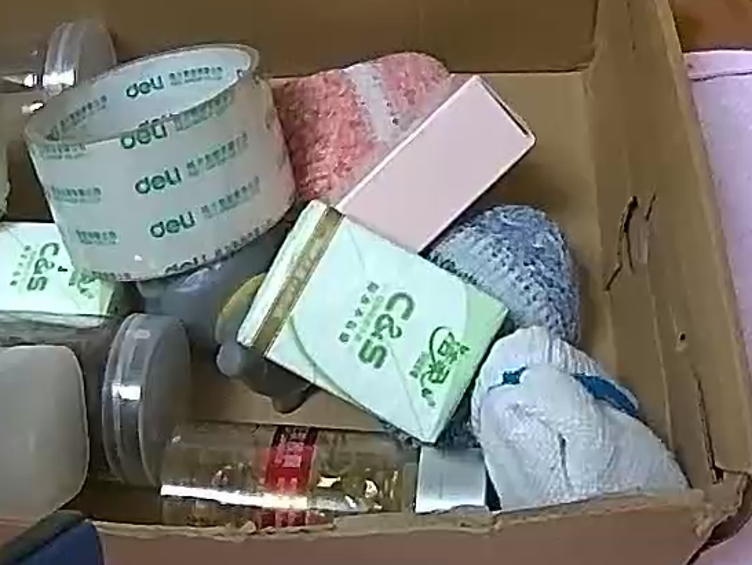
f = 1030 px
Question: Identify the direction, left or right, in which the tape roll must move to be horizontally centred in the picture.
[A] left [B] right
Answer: B

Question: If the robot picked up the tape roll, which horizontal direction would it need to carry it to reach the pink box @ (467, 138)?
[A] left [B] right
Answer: B

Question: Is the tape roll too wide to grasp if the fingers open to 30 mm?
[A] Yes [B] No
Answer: A

